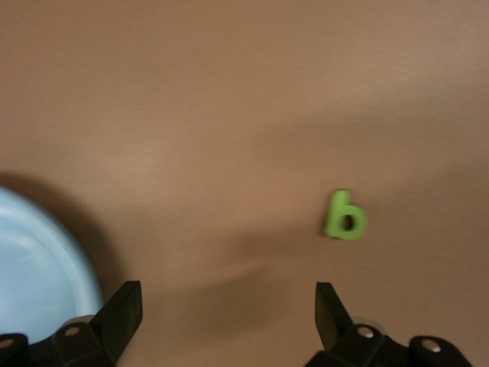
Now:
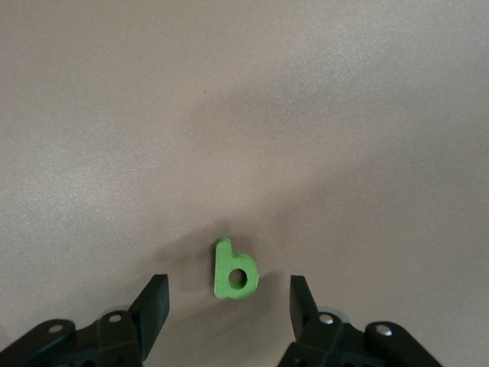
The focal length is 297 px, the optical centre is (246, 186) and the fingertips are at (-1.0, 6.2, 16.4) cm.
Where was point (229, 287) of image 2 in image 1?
[340, 228]
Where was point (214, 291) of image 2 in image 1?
[325, 230]
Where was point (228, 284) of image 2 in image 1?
[339, 225]
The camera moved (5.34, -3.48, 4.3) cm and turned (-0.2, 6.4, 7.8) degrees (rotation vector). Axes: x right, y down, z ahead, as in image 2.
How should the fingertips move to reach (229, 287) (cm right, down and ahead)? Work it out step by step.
Same point in image 1: (340, 228)
Lens distortion: small
Corrected for the turn = (340, 228) rotated by (0.2, -6.4, -7.8) degrees = (309, 215)
Parallax in x = 309 − 229 = 80 px
Pixels from centre = 309 − 246 = 63 px
Depth = (focal length × move right − pixels from centre × move ahead) ÷ parallax = (297 × 5.34 − 63 × 4.3) ÷ 80 = (1585.98 − 270.9) ÷ 80 = 1315.08 ÷ 80 = 16.4 cm
Right of the camera = (x − centre x) × depth ÷ focal length = (229 − 246) × 16.4 ÷ 297 = -0.9 cm
Down from the camera = (y − centre y) × depth ÷ focal length = (287 − 186) × 16.4 ÷ 297 = 5.6 cm
Offset = (right, down, depth) − fingertips = (-0.9, 5.6, 16.4) − (-1.0, 6.2, 16.4) = (0.1, -0.6, 0.0) cm
Between the fingers? yes
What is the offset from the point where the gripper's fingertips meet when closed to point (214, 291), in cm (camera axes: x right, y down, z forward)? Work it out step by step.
Same point in image 1: (325, 230)
Lens distortion: small
Corrected for the turn = (325, 230) rotated by (0.2, -6.4, -7.8) degrees = (295, 219)
Parallax in x = 295 − 214 = 81 px
Pixels from centre = 295 − 246 = 49 px
Depth = (focal length × move right − pixels from centre × move ahead) ÷ parallax = (297 × 5.34 − 49 × 4.3) ÷ 81 = (1585.98 − 210.7) ÷ 81 = 1375.28 ÷ 81 = 17.0 cm
Right of the camera = (x − centre x) × depth ÷ focal length = (214 − 246) × 17.0 ÷ 297 = -1.8 cm
Down from the camera = (y − centre y) × depth ÷ focal length = (291 − 186) × 17.0 ÷ 297 = 6.0 cm
Offset = (right, down, depth) − fingertips = (-1.8, 6.0, 17.0) − (-1.0, 6.2, 16.4) = (-0.8, -0.2, 0.6) cm
Between the fingers? maybe
